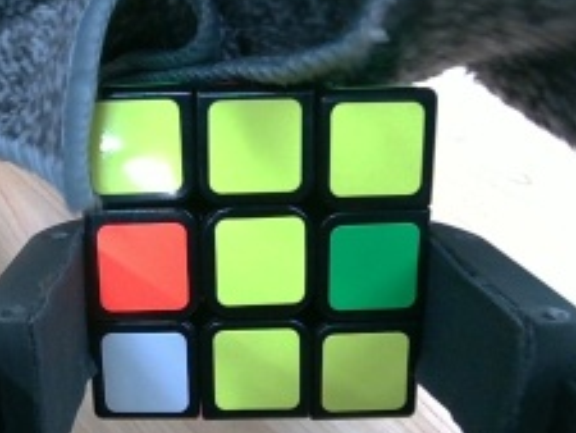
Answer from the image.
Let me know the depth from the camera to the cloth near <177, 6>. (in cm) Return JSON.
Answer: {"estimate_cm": 10.9}
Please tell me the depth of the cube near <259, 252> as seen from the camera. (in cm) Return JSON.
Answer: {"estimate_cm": 8.9}
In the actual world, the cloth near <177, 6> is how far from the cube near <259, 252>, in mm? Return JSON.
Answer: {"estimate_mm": 54}
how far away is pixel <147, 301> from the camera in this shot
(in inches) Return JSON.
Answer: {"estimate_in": 3.5}
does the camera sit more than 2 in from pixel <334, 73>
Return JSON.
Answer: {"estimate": true}
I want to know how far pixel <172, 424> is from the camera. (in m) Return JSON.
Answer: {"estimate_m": 0.168}
